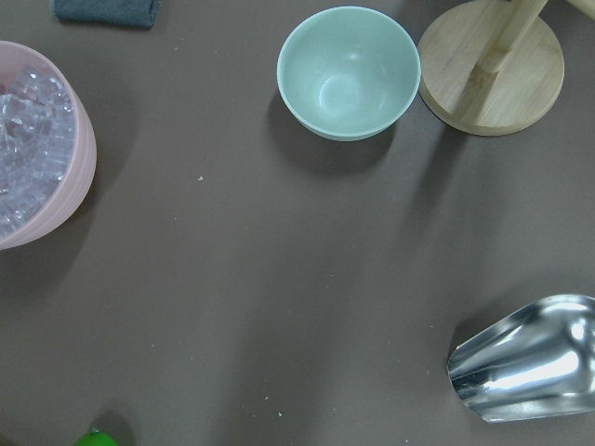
Euclidean the surface at (578,357)–the surface at (237,80): 42.4 cm
viewer distance to the surface at (345,108): 44.8 cm
viewer distance to the surface at (237,80): 47.1 cm
range the surface at (421,407) to the surface at (194,268): 25.4 cm
the surface at (403,201) distance from lens: 43.3 cm
distance camera to the surface at (578,357): 36.9 cm
camera-to-surface at (501,376) distance: 37.7 cm
depth of the surface at (421,407): 39.5 cm
